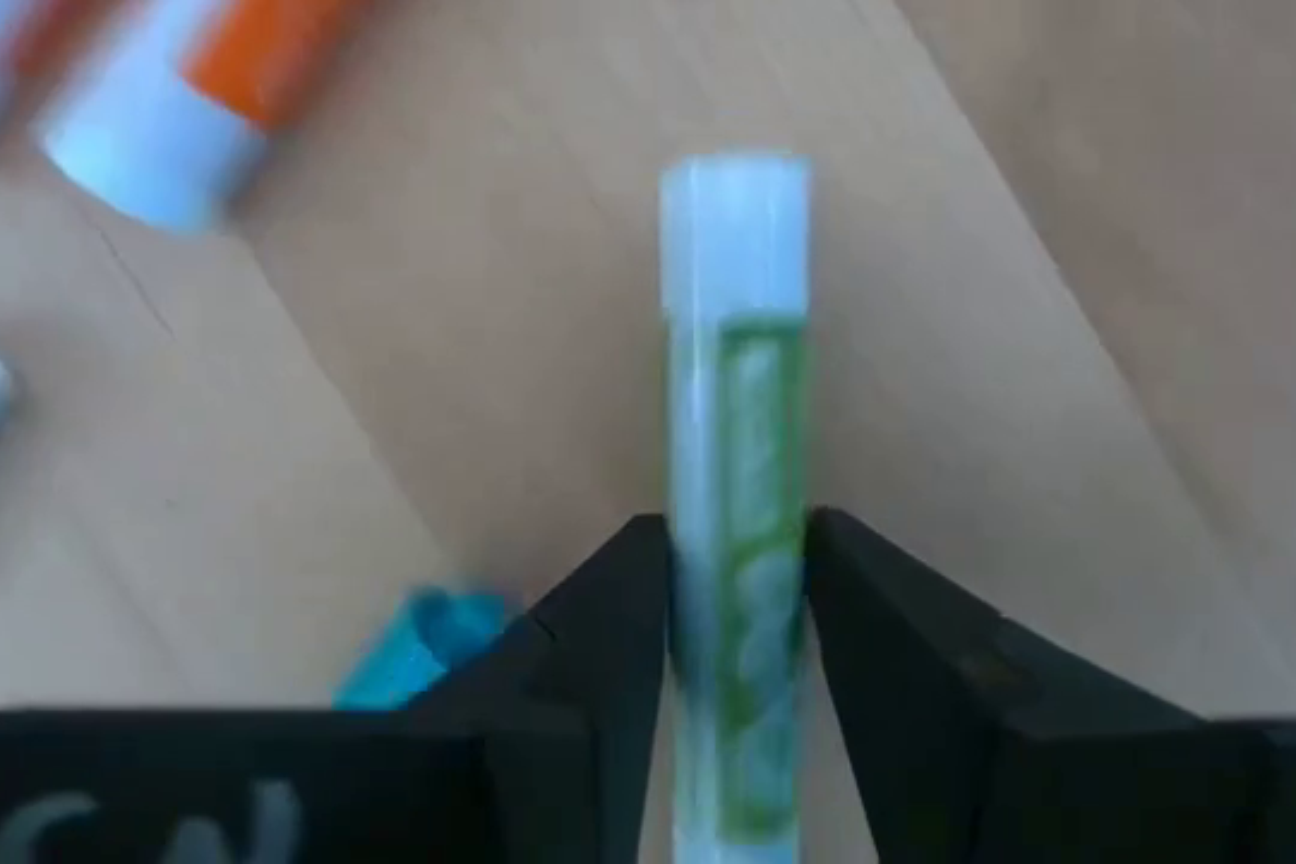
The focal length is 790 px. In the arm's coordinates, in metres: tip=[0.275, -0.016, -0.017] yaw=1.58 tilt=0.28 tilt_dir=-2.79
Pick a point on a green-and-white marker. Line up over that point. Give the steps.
Green-and-white marker: pixel (735, 481)
Where the gripper would land: (748, 565)
Gap right in the picture ≈ -0.002 m
Gap up in the picture ≈ 0.015 m
Picture right, in the arm's axes = (cos(yaw), sin(yaw)) = (cos(1.58), sin(1.58)) = (-0.009, 1.000)
Picture up, in the arm's axes = (-sin(yaw), cos(yaw)) = (-1.000, -0.009)
Move = gap right * picture right + gap up * picture up = -0.002 * (-0.009, 1.000) + 0.015 * (-1.000, -0.009) = (-0.015, -0.002) m
Goal = tip + move = (0.275, -0.016) + (-0.015, -0.002) = (0.260, -0.018) m
Distance to move = sqrt((-0.015)^2 + (-0.002)^2) = 0.015 m
Lined up before moving (within 0.02 m)? 0.015 < 0.02, so yes
